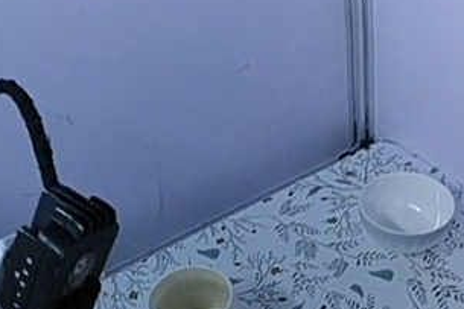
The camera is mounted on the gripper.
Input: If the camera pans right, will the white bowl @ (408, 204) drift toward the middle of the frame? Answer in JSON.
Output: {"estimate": "yes"}
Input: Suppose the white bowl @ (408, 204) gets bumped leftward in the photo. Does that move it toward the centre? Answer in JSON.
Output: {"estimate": "yes"}
